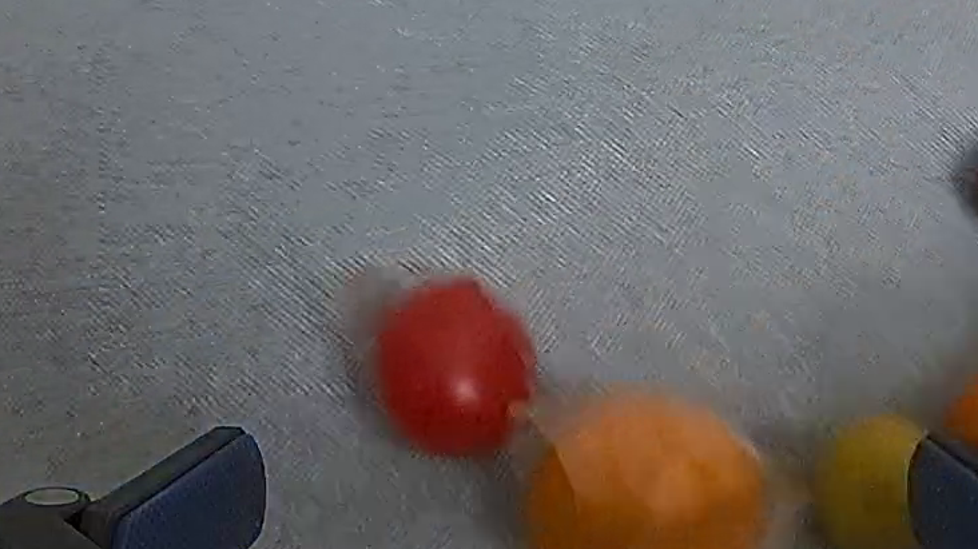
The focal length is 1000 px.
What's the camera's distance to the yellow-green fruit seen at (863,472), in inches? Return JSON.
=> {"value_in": 6.7}
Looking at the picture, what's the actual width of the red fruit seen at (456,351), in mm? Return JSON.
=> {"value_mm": 27}
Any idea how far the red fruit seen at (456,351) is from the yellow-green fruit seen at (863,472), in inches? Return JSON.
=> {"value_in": 3.0}
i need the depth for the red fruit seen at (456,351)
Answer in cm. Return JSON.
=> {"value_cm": 16.3}
